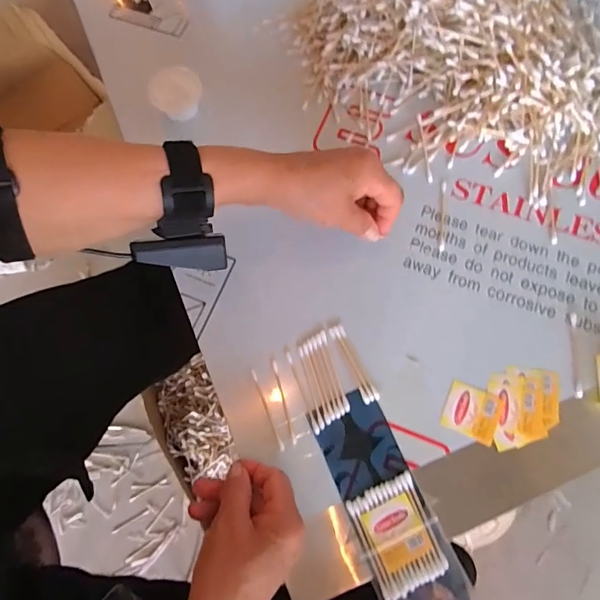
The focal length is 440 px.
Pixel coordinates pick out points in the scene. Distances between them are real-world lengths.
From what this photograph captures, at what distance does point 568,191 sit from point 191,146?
0.354 meters

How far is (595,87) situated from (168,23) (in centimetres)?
46.3

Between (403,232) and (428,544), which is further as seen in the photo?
(403,232)

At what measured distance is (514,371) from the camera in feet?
1.252

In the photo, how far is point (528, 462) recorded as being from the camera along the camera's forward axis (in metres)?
0.360

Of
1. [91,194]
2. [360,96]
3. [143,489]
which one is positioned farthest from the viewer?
[143,489]

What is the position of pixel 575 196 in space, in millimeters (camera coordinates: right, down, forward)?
(264, -99, 427)

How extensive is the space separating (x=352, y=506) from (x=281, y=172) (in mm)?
264

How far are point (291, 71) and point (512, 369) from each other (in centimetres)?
37.9

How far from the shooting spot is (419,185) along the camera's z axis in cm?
43.6

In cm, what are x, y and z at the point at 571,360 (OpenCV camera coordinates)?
(23.3, 5.2, 38.1)

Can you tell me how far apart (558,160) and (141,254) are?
397mm

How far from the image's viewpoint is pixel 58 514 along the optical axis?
0.762m

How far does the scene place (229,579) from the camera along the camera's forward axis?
10.83 inches

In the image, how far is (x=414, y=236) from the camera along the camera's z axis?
16.56 inches

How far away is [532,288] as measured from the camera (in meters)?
0.403

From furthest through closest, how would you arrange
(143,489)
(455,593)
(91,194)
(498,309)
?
(143,489)
(498,309)
(455,593)
(91,194)

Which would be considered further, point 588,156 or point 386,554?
point 588,156

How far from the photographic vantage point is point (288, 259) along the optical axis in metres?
0.424

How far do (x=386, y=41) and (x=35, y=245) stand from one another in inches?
14.99

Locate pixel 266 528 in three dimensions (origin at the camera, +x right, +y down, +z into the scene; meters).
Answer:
(-0.022, 0.154, 0.298)

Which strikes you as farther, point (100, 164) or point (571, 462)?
point (571, 462)

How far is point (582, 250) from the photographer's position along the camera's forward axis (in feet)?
1.350
